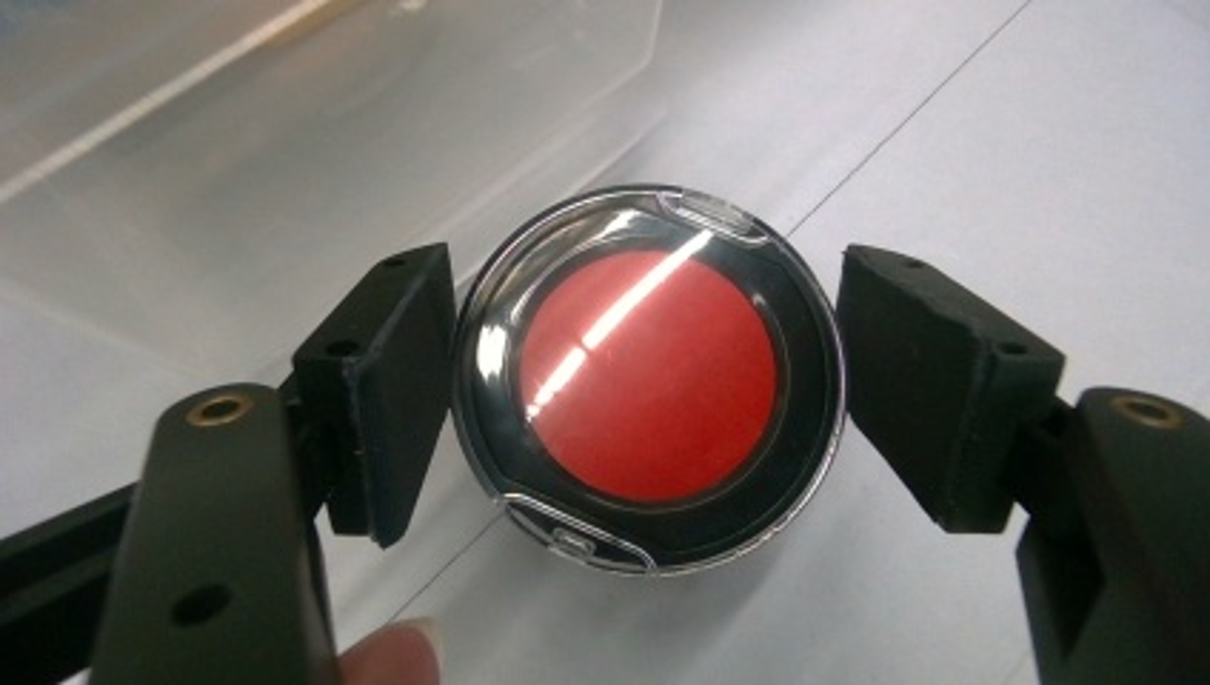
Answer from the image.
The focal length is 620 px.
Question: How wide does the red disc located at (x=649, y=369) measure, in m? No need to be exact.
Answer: approx. 0.04 m

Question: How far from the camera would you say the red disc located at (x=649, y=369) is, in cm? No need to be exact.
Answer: approx. 9 cm

